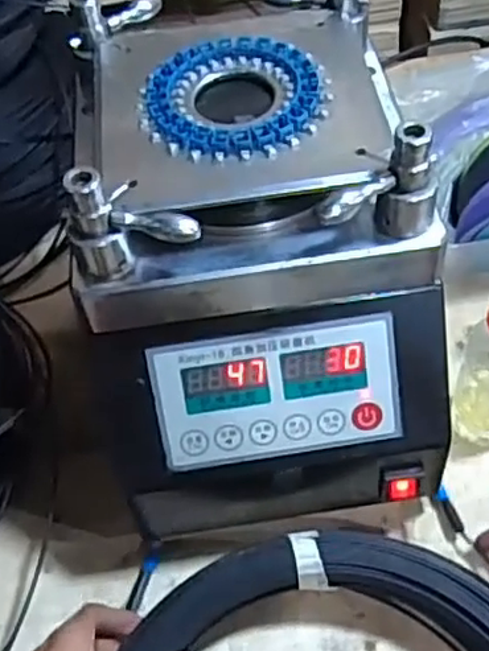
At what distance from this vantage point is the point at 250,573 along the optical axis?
51.6 cm

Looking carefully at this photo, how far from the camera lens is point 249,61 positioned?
1.600ft

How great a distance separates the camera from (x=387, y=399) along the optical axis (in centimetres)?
49.2

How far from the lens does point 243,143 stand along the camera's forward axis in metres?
0.440

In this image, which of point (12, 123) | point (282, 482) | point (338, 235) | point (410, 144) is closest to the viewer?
point (410, 144)

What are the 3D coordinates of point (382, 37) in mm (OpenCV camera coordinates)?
(184, -385, 1018)

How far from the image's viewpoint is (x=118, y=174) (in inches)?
17.24

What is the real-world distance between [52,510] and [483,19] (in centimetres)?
82.0

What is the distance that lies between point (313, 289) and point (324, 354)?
5.5 cm

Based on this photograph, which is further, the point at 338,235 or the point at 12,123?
the point at 12,123

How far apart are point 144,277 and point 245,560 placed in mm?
207

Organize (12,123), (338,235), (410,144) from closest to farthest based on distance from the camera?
1. (410,144)
2. (338,235)
3. (12,123)

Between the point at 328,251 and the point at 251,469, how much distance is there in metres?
0.204

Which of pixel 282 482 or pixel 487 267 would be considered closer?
pixel 282 482

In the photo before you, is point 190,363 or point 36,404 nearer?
point 190,363

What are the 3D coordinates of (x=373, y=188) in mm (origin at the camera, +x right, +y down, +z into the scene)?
(69, -73, 409)

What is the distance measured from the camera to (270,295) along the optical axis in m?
0.446

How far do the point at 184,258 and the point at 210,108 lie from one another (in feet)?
0.362

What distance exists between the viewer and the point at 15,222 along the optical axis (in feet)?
2.156

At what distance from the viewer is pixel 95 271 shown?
43.5 cm

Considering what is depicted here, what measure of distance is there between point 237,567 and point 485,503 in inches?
8.04

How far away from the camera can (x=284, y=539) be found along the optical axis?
51.7 cm

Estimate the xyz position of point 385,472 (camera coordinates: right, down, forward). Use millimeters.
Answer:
(97, 101, 534)
